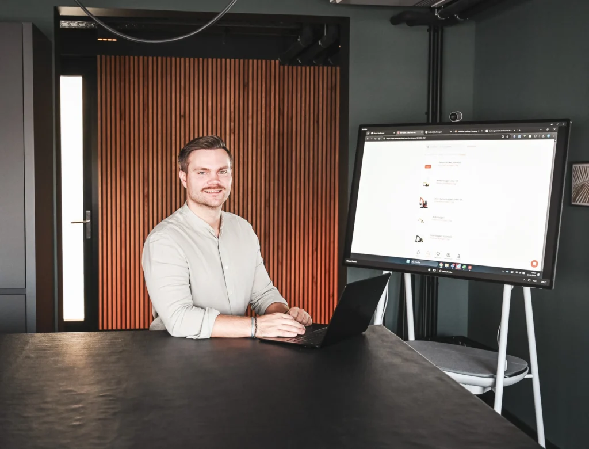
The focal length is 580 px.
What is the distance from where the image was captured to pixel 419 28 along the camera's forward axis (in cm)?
392

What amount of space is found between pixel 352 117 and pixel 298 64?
227cm

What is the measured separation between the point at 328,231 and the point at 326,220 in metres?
0.12

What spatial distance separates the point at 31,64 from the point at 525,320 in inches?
128

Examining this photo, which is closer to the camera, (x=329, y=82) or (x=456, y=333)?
(x=456, y=333)

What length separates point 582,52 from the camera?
3.02 m

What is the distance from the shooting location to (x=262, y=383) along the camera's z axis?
1485 millimetres

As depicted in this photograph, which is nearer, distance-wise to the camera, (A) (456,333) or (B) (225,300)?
(B) (225,300)

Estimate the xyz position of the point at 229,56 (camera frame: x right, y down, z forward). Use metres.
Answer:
(-0.67, -1.72, 5.98)

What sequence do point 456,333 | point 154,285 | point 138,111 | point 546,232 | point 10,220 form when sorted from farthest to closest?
point 138,111 > point 456,333 > point 10,220 > point 546,232 > point 154,285

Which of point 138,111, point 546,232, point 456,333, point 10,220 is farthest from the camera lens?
point 138,111

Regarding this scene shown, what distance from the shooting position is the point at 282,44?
5.98 meters

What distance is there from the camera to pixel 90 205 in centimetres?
586

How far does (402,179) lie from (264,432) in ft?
7.49

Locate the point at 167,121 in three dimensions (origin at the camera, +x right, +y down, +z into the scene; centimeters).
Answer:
(-129, -105, 593)

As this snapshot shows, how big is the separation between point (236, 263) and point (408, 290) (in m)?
1.22

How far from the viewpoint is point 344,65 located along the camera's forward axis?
3.92 m

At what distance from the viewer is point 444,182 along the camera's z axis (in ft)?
10.3

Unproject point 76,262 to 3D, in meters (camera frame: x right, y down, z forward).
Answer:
(-2.20, 0.38, 5.87)

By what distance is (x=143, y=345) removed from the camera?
1863 mm

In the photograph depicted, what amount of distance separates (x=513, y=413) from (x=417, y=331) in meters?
0.78

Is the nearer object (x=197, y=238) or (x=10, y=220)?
(x=197, y=238)

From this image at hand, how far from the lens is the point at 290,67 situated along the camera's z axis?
6.02m
